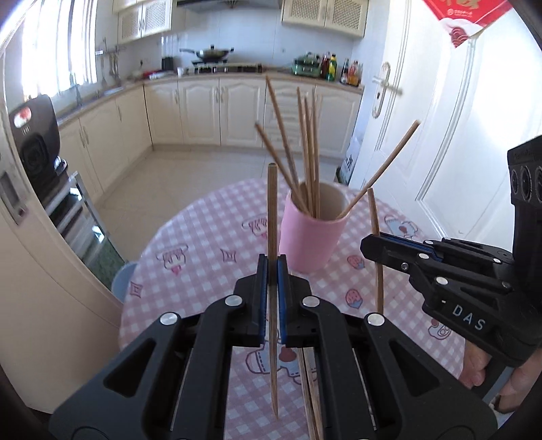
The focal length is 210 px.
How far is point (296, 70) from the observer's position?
1534mm

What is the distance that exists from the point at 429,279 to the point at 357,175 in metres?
0.94

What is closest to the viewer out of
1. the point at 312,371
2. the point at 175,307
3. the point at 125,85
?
the point at 312,371

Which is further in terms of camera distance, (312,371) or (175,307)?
(175,307)

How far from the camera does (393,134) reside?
2.119ft

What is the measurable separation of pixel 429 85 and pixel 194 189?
1555mm

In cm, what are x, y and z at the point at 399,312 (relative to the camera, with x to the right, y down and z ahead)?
(19.1, 15.5, 24.3)

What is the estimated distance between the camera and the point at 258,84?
151.6 centimetres

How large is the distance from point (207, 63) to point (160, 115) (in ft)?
2.25

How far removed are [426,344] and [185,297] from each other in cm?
36.0

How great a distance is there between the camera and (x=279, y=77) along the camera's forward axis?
1.47 m

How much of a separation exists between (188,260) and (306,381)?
234 millimetres

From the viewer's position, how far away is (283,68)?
5.904 ft

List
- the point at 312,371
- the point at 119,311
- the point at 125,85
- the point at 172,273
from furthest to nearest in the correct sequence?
the point at 125,85, the point at 119,311, the point at 172,273, the point at 312,371

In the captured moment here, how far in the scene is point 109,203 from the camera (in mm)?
1319

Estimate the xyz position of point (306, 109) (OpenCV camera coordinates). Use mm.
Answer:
(45, -131, 252)

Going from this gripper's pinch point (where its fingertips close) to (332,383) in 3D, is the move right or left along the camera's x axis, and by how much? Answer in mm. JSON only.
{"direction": "right", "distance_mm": 17}

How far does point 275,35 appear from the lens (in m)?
1.58

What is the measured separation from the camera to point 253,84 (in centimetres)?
151.9

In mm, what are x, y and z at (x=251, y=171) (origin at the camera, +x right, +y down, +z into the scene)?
(-176, -315, 1750)

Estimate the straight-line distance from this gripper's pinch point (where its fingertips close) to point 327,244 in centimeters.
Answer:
14.1

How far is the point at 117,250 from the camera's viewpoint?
31.29 inches

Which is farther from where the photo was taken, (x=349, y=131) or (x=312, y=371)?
(x=349, y=131)

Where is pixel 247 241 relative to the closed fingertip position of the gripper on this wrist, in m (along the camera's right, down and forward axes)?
(-0.040, 0.017, 0.199)

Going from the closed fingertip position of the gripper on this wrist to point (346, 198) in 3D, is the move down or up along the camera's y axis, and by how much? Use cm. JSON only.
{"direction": "up", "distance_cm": 4.7}

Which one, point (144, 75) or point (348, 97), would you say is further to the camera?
point (144, 75)

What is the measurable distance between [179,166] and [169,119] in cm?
52.3
